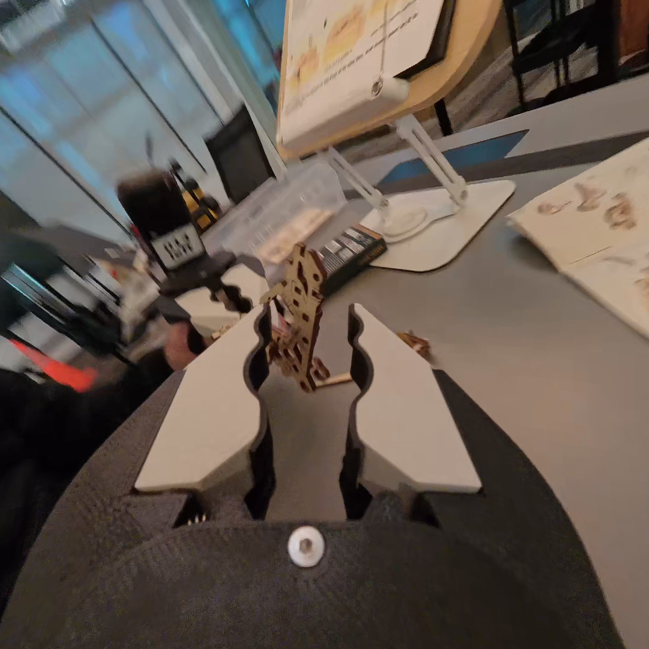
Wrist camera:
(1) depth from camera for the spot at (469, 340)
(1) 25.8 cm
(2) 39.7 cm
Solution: 1
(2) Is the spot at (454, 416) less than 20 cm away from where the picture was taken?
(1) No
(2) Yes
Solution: 2
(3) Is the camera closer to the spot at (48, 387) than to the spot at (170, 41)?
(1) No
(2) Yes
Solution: 2
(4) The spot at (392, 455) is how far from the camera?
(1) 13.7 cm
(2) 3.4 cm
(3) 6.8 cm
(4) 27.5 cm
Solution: 3
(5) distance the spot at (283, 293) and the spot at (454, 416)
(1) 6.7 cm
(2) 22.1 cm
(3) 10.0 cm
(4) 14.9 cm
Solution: 3
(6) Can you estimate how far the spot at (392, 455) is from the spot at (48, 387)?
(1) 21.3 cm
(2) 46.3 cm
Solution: 2
